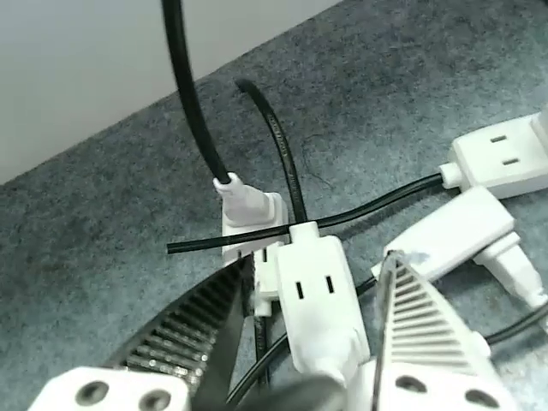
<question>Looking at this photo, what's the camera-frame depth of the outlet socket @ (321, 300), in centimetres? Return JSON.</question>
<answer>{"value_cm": 14.9}</answer>
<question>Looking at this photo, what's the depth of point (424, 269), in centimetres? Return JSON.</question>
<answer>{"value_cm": 15.1}</answer>
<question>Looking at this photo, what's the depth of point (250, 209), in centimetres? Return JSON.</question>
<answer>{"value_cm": 16.7}</answer>
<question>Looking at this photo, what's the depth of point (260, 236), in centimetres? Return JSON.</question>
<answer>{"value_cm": 17.2}</answer>
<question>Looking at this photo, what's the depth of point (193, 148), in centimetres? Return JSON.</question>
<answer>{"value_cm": 23.2}</answer>
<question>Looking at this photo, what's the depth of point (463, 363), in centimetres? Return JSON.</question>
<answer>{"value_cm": 7.9}</answer>
